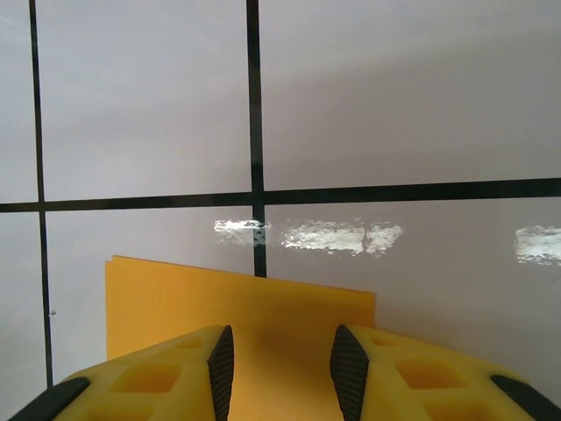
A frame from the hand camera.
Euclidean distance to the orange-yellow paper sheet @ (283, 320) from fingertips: 7mm
